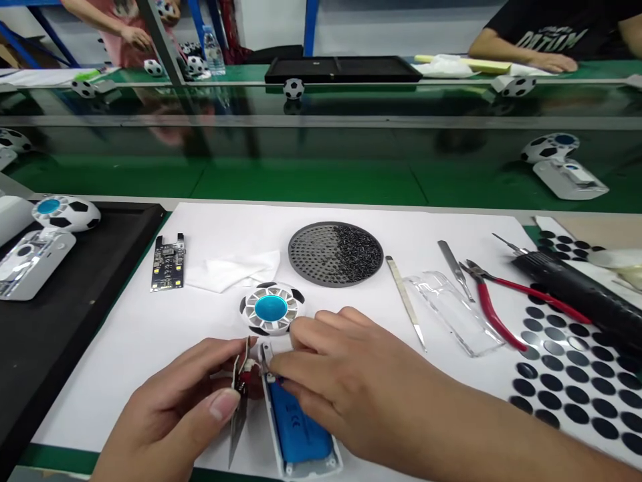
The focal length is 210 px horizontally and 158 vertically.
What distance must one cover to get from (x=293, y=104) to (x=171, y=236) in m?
0.690

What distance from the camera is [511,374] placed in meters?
0.230

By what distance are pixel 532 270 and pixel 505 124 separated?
1.306 m

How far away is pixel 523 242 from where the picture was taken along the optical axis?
0.344 m

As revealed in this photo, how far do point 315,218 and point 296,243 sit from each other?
0.217 feet

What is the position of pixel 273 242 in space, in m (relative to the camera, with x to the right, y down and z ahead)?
(-0.065, 0.004, 0.277)

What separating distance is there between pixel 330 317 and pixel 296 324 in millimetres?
30

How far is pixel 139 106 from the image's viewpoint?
104.7cm

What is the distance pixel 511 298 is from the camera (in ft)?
0.928

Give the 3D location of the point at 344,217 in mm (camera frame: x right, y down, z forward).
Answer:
(31, -45, 323)

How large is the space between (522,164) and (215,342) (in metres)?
0.651

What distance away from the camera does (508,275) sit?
0.996ft

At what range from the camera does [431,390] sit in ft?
0.422

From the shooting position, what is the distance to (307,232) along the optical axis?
292mm

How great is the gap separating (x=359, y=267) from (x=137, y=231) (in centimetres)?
29.4

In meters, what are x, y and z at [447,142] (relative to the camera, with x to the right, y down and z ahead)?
(0.727, -0.771, 1.424)

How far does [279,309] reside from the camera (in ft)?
0.579

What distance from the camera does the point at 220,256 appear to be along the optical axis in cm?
25.2
